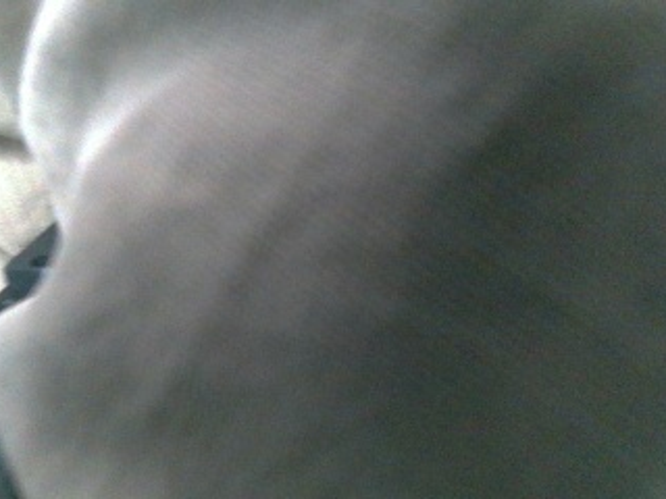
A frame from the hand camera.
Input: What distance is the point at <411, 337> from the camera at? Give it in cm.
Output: Around 4.7 cm.
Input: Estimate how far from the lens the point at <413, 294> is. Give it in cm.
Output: Roughly 4.7 cm.
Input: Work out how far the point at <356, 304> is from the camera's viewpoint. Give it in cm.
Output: About 4.7 cm from the camera.
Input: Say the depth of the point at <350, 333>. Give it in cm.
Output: About 4.7 cm.
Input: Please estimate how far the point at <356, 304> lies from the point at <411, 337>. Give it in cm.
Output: approx 0.6 cm
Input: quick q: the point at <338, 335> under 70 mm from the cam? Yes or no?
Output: yes
